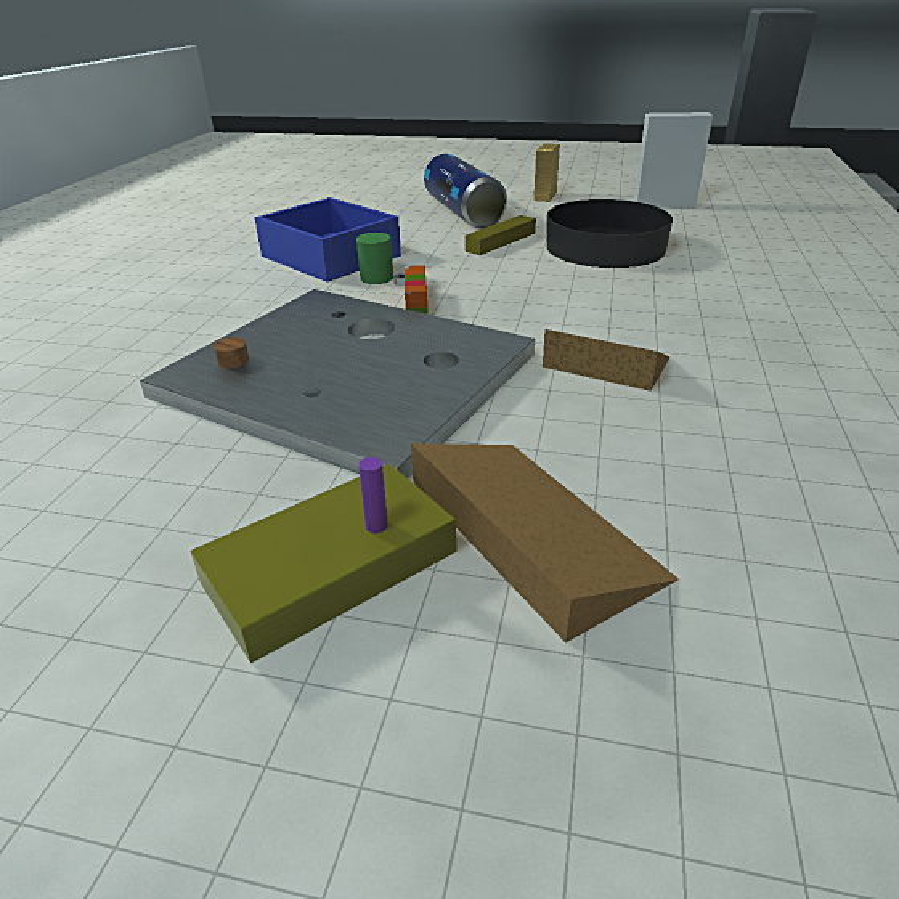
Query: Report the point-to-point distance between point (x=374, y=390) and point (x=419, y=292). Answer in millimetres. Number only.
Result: 142
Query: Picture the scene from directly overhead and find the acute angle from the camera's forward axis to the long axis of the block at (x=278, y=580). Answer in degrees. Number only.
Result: 54
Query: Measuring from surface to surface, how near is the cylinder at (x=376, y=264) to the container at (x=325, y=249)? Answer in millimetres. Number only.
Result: 12
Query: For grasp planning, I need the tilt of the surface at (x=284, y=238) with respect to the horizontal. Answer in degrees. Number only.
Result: 89
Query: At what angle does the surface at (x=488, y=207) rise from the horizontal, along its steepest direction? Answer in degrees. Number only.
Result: 90
